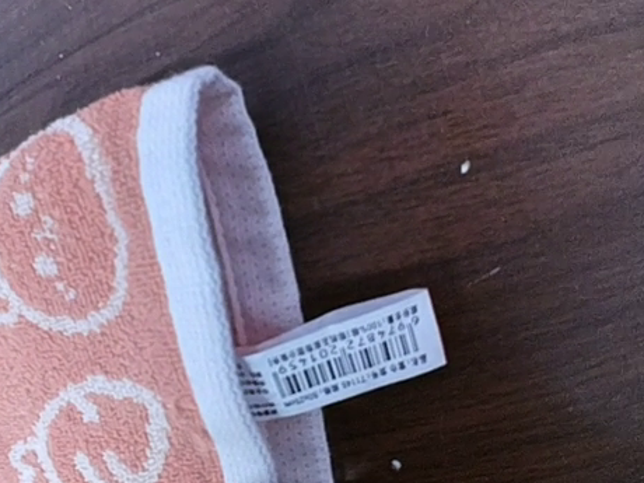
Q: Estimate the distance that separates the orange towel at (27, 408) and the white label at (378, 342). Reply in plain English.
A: Somewhere around 0.095 m.
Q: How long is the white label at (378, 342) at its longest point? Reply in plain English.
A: Around 0.037 m, longest side.
